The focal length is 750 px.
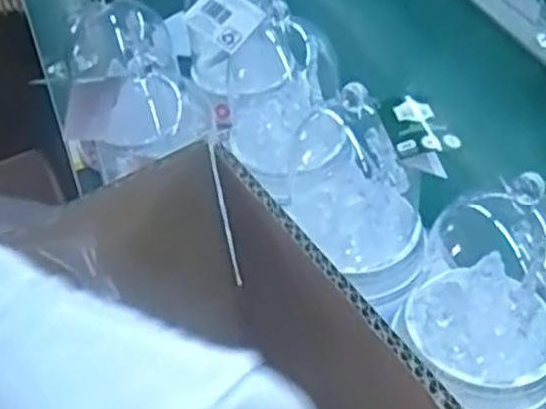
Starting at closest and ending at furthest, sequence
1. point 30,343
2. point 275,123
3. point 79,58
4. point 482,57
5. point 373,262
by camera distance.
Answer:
point 30,343 → point 373,262 → point 275,123 → point 79,58 → point 482,57

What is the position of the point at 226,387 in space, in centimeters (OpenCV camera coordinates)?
(-1.3, 5.2, 21.3)

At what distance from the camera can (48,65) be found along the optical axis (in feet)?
3.591

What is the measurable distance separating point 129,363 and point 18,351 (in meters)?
0.033

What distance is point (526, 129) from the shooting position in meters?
1.138

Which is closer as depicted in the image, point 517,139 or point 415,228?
point 415,228

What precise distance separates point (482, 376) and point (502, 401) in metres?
0.027

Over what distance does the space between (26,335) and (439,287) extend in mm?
544

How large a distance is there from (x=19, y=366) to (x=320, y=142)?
666 mm

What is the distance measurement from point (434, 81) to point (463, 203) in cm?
69.1

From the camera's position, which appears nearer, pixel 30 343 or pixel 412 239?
pixel 30 343

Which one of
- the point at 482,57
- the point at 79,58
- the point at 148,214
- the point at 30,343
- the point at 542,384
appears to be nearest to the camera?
the point at 30,343

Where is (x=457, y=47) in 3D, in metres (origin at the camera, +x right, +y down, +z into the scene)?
(0.307, -0.261, 1.255)

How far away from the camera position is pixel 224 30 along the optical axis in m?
0.771

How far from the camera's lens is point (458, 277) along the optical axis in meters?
0.711

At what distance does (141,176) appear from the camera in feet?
1.143

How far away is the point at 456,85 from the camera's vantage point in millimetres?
1240

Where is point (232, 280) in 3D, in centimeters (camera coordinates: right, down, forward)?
(-2.3, 4.3, 42.7)

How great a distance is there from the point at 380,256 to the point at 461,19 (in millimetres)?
682

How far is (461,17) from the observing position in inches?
50.47

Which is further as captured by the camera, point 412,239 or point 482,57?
point 482,57

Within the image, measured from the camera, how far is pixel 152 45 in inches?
35.84

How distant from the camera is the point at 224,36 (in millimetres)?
772
